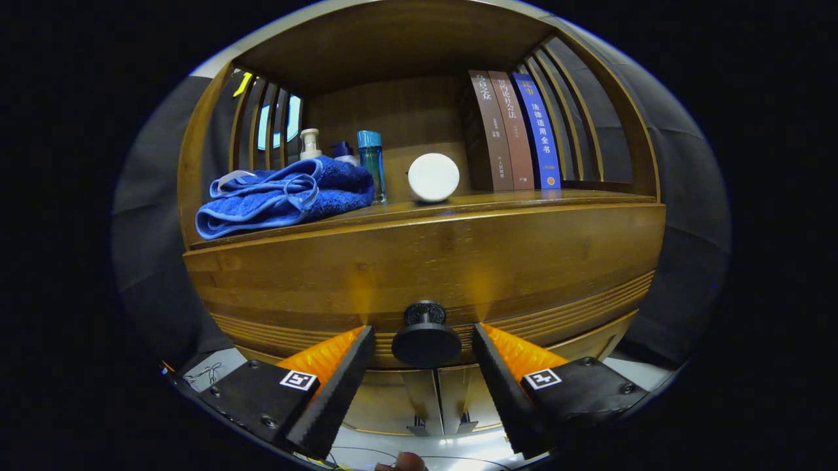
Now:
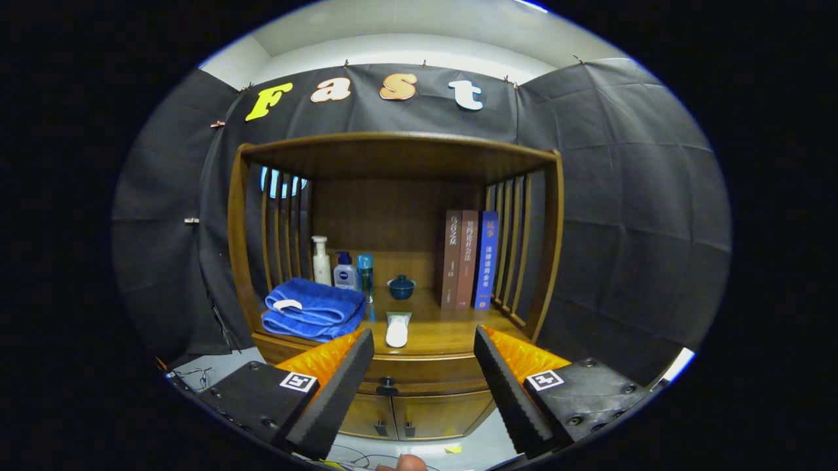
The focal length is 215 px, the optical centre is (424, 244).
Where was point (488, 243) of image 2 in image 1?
[531, 101]
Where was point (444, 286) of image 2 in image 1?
[492, 153]
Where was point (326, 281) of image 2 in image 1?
hidden
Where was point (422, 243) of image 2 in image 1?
[445, 133]
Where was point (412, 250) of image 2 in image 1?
[433, 142]
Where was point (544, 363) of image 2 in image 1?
on the gripper
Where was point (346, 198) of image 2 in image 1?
[343, 103]
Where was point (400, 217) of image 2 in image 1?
[411, 109]
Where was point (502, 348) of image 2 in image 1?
on the gripper
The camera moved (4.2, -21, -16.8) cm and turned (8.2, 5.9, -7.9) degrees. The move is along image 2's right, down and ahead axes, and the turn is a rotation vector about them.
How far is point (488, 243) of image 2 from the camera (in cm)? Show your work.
In image 1: (531, 101)
Lens distortion: too large to triangulate
Estimated depth ≈ 46.7 cm
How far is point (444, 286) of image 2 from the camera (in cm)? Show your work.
In image 1: (492, 153)
Lens distortion: too large to triangulate
Estimated depth ≈ 48.4 cm
